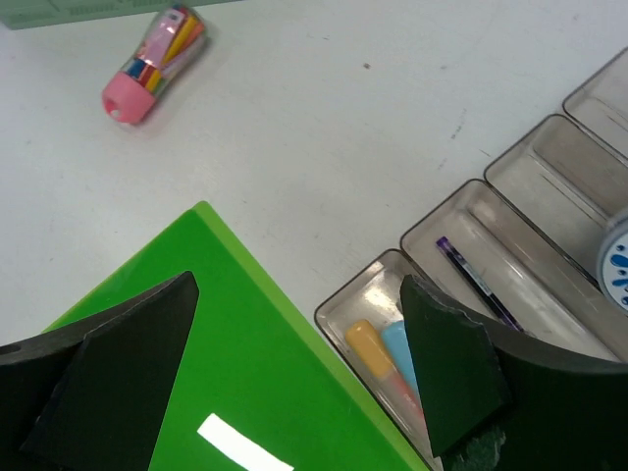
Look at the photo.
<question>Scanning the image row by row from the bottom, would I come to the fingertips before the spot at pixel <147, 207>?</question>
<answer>Yes.</answer>
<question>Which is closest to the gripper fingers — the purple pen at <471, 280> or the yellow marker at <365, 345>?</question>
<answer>That would be the yellow marker.</answer>
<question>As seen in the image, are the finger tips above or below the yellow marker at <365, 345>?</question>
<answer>The finger tips appear above the yellow marker at <365, 345> in the image.</answer>
